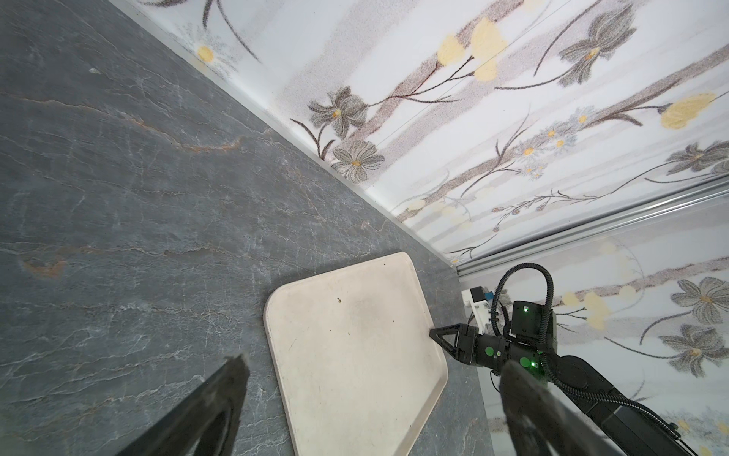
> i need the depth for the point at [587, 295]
69.0 centimetres
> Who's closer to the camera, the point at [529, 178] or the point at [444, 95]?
The point at [444, 95]
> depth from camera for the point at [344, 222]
46.9 centimetres
